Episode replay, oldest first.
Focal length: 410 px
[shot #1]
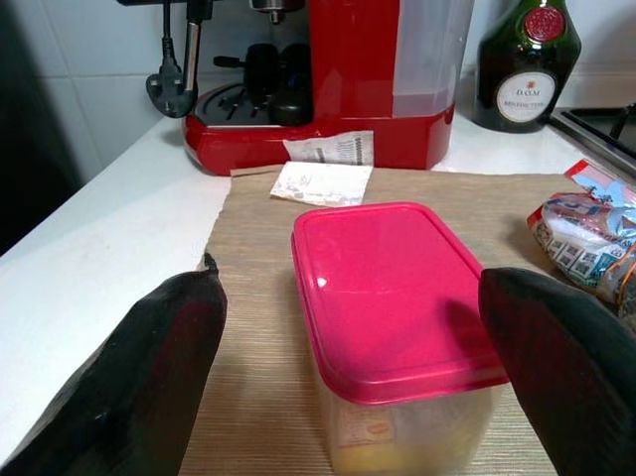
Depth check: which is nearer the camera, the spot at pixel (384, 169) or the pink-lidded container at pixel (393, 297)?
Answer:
The pink-lidded container at pixel (393, 297).
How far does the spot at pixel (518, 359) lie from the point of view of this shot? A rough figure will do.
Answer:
8 centimetres.
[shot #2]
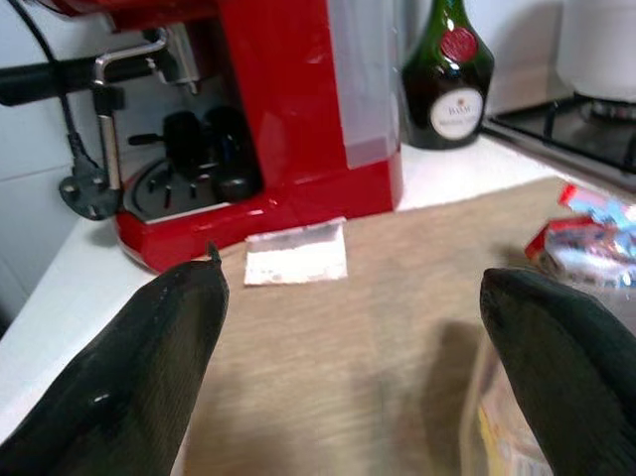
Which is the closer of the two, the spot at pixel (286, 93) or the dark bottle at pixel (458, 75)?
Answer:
The spot at pixel (286, 93).
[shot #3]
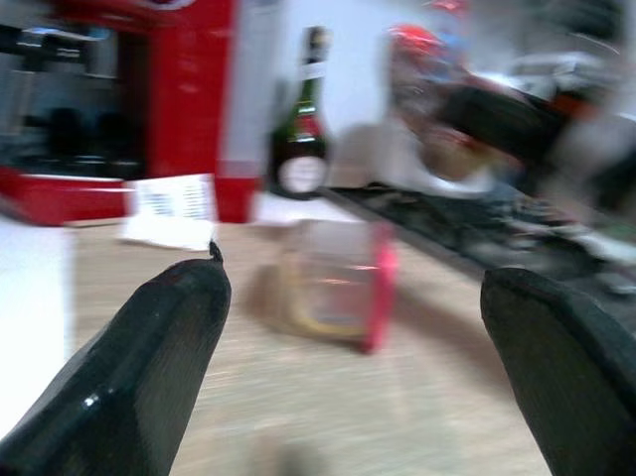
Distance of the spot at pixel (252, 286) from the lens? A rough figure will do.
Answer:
29 centimetres.
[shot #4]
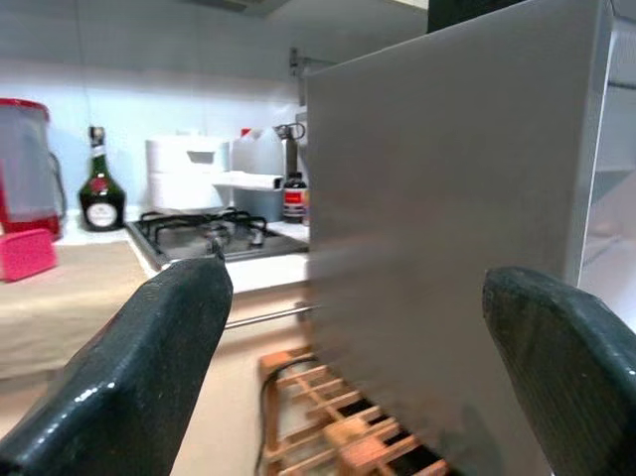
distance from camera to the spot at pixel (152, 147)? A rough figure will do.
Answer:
88 centimetres.
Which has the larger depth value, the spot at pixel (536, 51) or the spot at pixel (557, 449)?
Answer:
The spot at pixel (536, 51).
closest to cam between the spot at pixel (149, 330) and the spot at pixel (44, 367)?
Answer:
The spot at pixel (149, 330).
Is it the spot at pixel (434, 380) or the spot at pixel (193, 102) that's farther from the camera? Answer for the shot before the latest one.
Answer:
The spot at pixel (193, 102).
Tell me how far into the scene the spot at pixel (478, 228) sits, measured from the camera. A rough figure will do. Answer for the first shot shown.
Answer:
28 centimetres.
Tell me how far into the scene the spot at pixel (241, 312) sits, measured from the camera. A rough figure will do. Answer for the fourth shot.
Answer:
66 centimetres.
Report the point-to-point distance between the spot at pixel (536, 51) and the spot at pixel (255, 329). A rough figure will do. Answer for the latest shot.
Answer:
55 centimetres.
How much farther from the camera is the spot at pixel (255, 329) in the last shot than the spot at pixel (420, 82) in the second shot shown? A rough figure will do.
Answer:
25 centimetres.
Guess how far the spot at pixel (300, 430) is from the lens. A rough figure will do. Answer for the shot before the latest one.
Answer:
17 centimetres.
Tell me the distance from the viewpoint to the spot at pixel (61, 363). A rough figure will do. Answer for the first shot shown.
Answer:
19 centimetres.
